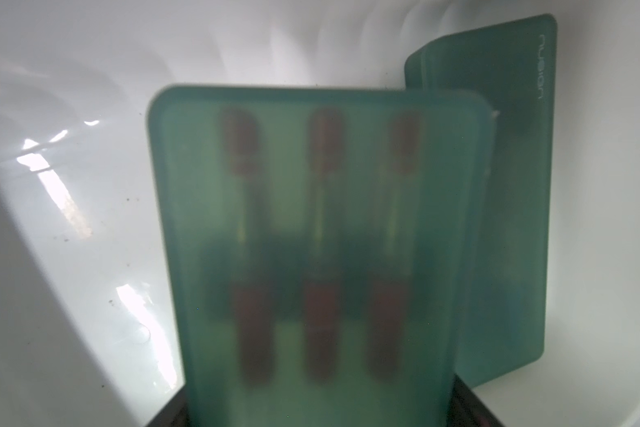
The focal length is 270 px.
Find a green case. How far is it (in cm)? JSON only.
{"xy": [496, 60], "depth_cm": 12.2}
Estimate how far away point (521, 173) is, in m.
0.140
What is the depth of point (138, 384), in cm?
15.8
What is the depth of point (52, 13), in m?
0.102
